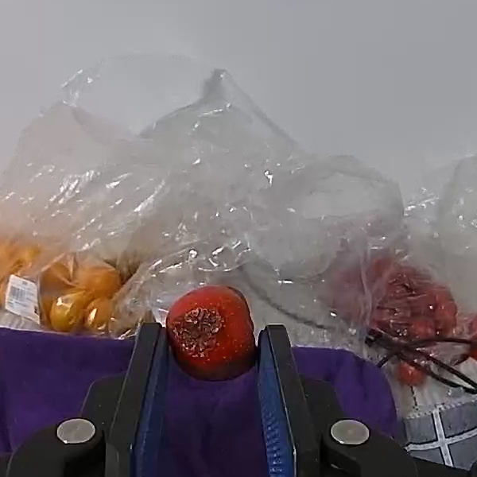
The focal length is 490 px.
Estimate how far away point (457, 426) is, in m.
0.29
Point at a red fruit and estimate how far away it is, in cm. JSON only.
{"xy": [210, 320], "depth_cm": 11.5}
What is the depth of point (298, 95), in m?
0.44
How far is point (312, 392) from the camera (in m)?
0.09
